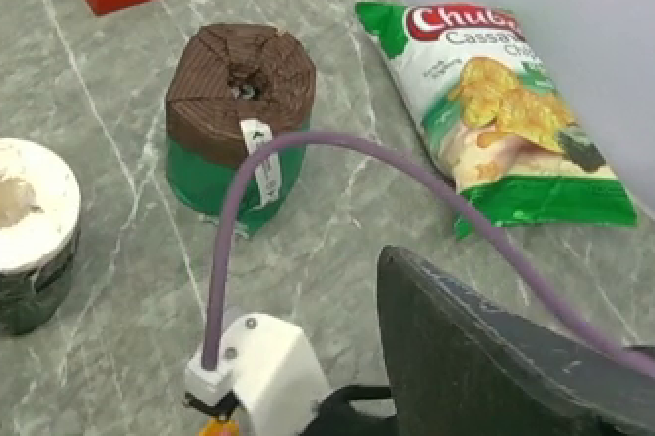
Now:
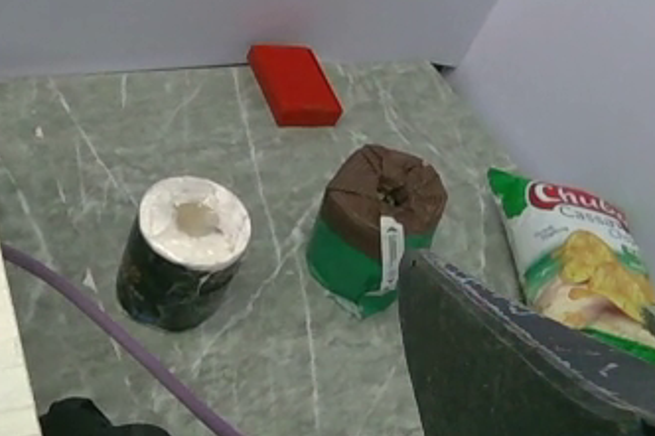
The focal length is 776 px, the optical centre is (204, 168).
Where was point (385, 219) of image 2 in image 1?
[246, 124]
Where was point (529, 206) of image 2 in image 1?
[411, 40]
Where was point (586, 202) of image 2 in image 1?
[473, 18]
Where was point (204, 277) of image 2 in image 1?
[33, 275]
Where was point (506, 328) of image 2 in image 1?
on the gripper
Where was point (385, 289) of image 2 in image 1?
[269, 202]
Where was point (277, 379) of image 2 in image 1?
[165, 350]
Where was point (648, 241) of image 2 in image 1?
[543, 40]
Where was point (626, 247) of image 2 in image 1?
[527, 63]
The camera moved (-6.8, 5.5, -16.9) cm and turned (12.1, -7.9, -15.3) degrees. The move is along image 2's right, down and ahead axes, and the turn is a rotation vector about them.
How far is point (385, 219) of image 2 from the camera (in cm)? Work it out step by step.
Match in image 1: (246, 124)
Lens distortion: small
With the camera's turn undone = (246, 124) rotated by (-12.1, 7.9, 15.3) degrees = (343, 316)
Parallax in y = 316 − 219 = 97 px
Pixels from centre = 316 − 168 = 148 px
Depth = (focal length × move down − pixels from centre × move ahead) ÷ parallax = (776 × 5.5 − 148 × (-16.9)) ÷ 97 = (4268 − (-2501.2)) ÷ 97 = 6769.2 ÷ 97 = 69.8 cm
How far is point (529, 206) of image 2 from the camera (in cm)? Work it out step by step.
Match in image 1: (411, 40)
Lens distortion: small
With the camera's turn undone = (411, 40) rotated by (-12.1, 7.9, 15.3) degrees = (534, 278)
Parallax in y = 278 − 206 = 72 px
Pixels from centre = 278 − 168 = 110 px
Depth = (focal length × move down − pixels from centre × move ahead) ÷ parallax = (776 × 5.5 − 110 × (-16.9)) ÷ 72 = (4268 − (-1859)) ÷ 72 = 6127 ÷ 72 = 85.1 cm
